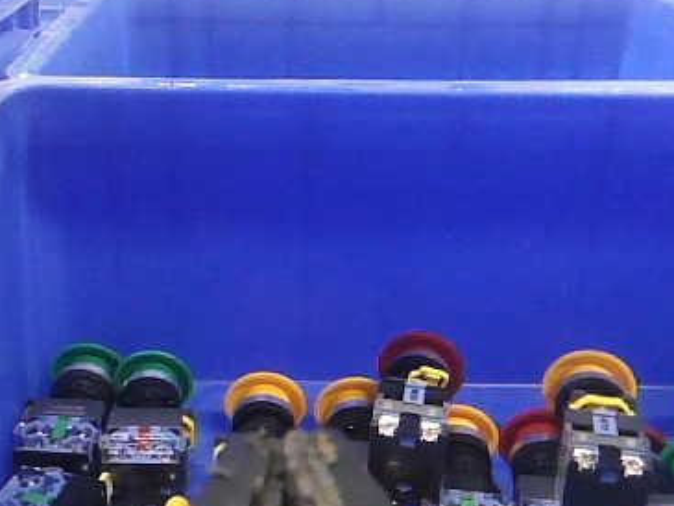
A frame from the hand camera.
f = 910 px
Out of the surface at <235, 503> and the yellow button located at <264, 386>, closest to the camera is the surface at <235, 503>.
From the lens, the surface at <48, 65> is about 46 centimeters away.
Looking through the camera, the surface at <619, 8> is about 70 centimeters away.
From the viewpoint of this photo, the red button located at <420, 355> is 40 centimeters away.
The distance from the camera to the surface at <621, 272> comes out to 45 centimeters.
The distance from the camera to the surface at <242, 301> comes out to 45 centimeters.
